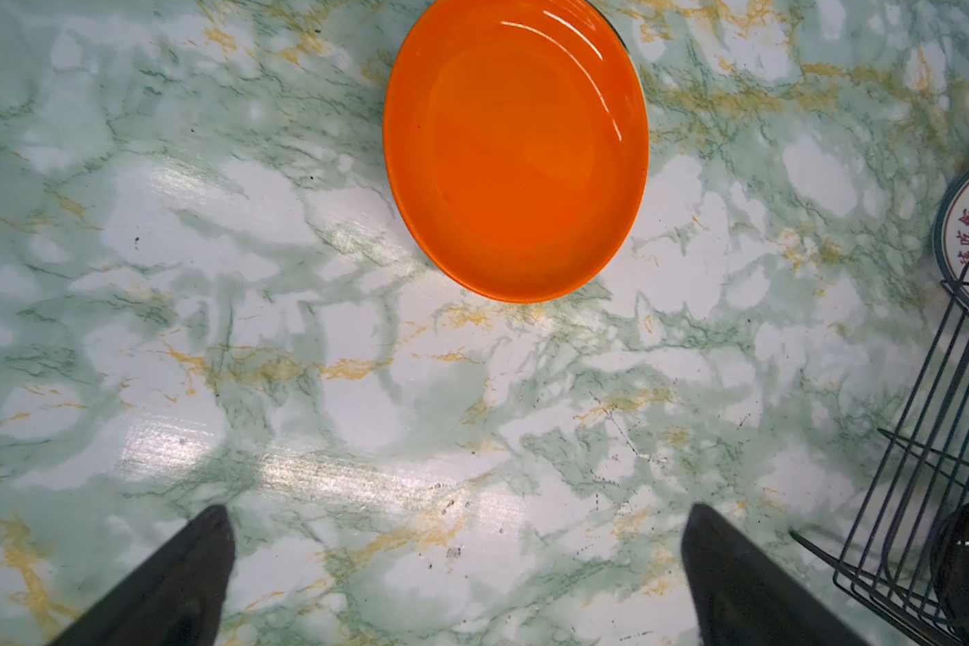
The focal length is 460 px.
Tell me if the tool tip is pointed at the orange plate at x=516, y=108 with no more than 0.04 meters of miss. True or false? False.
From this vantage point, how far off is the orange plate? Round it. Around 0.25 meters.
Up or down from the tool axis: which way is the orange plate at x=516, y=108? Up.
